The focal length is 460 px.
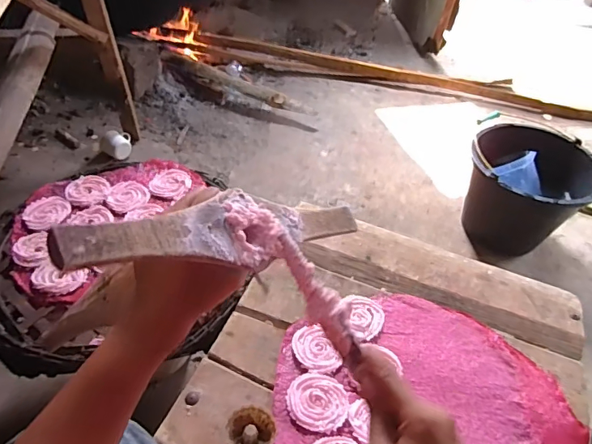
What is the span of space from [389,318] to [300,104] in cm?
111.5

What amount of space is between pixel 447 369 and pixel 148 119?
137.6 centimetres

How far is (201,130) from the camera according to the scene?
163.5 cm

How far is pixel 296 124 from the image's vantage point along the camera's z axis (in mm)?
1680

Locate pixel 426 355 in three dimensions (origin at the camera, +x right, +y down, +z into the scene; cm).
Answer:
(18.9, 19.3, 66.7)

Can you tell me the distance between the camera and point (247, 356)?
2.102 ft

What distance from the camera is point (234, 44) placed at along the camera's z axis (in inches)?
79.58

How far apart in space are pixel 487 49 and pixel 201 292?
7.090 feet

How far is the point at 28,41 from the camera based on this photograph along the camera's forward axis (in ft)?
3.839

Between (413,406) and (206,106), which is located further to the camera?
(206,106)

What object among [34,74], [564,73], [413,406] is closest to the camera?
[413,406]

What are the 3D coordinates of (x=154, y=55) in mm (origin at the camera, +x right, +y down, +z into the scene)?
(-550, -644, 1796)

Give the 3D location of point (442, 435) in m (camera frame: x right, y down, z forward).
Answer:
(0.101, 0.147, 0.315)

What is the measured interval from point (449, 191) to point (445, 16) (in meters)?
0.850

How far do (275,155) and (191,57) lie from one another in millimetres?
674

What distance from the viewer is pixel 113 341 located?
377 mm

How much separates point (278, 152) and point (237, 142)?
0.532ft

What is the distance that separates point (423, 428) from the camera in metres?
0.316

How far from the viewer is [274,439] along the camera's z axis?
55.1 centimetres

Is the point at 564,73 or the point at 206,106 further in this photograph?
the point at 564,73

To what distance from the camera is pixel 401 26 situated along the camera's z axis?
2.316 meters

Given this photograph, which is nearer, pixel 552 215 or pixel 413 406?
pixel 413 406

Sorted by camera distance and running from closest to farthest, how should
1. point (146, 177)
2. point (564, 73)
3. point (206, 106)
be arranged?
point (146, 177)
point (206, 106)
point (564, 73)
